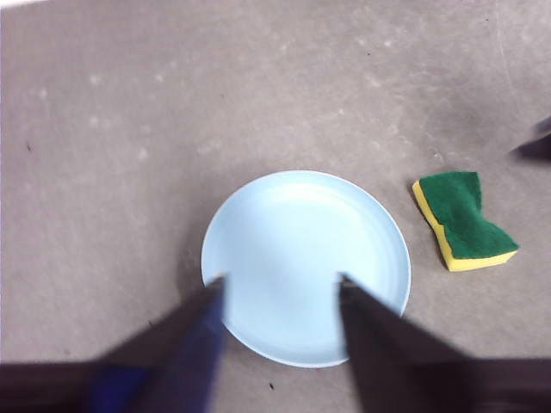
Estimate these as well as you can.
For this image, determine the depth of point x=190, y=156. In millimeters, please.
~470 millimetres
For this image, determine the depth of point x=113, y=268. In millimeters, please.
~390 millimetres
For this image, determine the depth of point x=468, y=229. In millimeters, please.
~402 millimetres
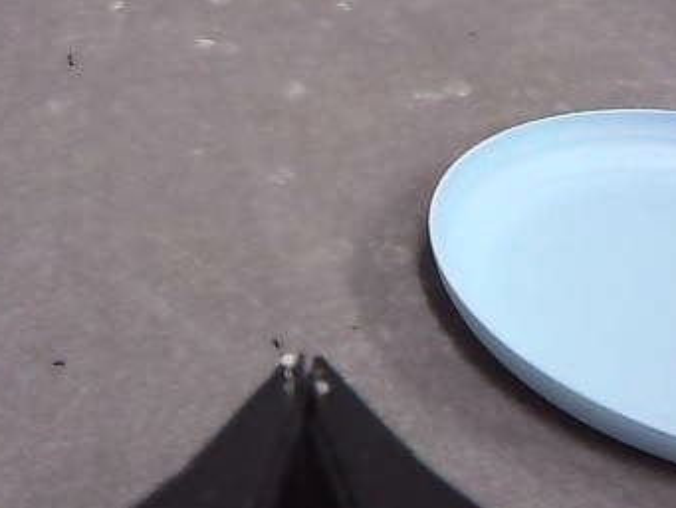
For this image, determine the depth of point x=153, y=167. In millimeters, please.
~406 millimetres
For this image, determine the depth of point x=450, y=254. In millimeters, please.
~334 millimetres
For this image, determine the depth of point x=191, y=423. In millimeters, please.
~283 millimetres
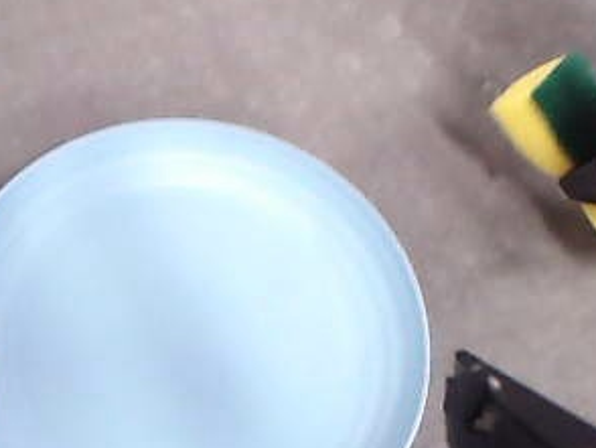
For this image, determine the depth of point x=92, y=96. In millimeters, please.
~459 millimetres
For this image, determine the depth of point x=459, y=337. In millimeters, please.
~432 millimetres
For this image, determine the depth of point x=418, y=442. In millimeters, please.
~400 millimetres
